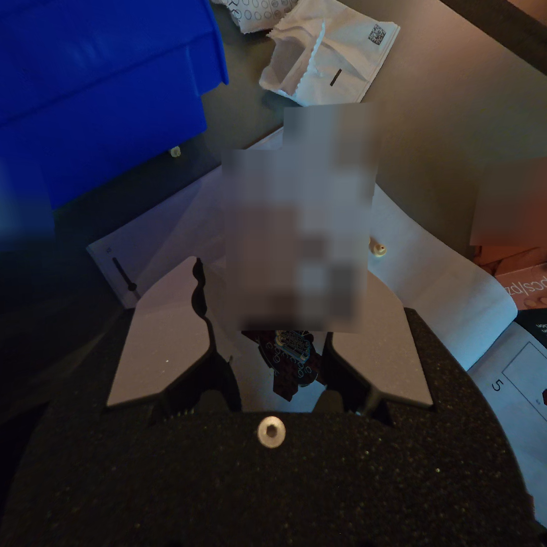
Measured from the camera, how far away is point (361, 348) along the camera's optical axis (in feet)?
0.237

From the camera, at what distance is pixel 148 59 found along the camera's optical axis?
10.3cm

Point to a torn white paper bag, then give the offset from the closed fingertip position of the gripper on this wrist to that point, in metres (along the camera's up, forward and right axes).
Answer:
(325, 59), offset (0.151, 0.029, 0.040)

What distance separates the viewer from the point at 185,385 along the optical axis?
0.213ft

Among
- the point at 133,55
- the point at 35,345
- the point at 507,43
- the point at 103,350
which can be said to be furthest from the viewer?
the point at 507,43

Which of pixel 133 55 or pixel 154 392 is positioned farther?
pixel 133 55

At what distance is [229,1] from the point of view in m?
0.184

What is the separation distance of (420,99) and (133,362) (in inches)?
9.86

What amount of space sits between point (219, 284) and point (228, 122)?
0.123 meters

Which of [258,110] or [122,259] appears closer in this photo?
[122,259]

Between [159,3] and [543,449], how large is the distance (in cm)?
27.2

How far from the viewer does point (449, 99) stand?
0.587 ft

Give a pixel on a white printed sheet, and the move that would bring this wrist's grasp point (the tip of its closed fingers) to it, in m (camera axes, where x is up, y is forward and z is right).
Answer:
(429, 281), offset (-0.015, -0.008, 0.093)

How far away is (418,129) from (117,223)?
22.4 cm

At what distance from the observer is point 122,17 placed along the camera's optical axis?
88 mm

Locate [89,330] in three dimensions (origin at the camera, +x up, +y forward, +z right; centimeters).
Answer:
(-3.3, 13.2, -10.6)

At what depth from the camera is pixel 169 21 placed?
3.81 inches

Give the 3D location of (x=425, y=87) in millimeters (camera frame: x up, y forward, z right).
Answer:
(147, 182, 120)

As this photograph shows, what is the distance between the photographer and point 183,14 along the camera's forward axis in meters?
0.097
